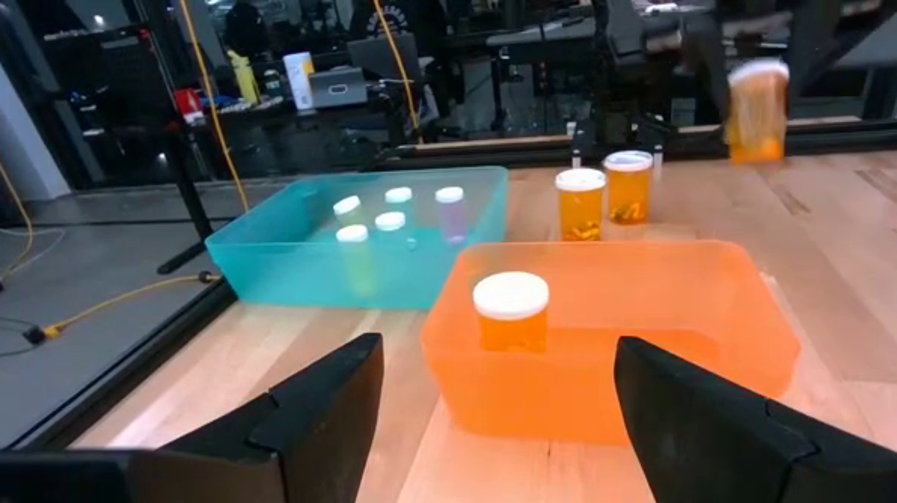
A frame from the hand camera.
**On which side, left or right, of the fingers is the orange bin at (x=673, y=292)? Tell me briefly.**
My answer: right.

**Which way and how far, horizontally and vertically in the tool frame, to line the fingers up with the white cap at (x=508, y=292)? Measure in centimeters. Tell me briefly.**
Shift 2.0cm right and 5.6cm down.

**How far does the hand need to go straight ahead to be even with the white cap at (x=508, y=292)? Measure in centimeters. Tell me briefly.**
18.2cm more.

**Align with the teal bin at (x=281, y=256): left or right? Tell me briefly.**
It's left for the teal bin at (x=281, y=256).

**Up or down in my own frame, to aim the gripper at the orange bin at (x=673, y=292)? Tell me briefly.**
Move down.

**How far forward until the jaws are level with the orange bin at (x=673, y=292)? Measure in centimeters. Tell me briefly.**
21.8cm more.

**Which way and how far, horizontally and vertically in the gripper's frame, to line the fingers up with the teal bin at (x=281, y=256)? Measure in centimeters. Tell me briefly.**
It's 16.5cm left and 7.3cm down.

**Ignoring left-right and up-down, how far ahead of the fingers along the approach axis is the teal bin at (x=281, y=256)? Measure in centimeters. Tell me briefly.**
Approximately 30.7cm.

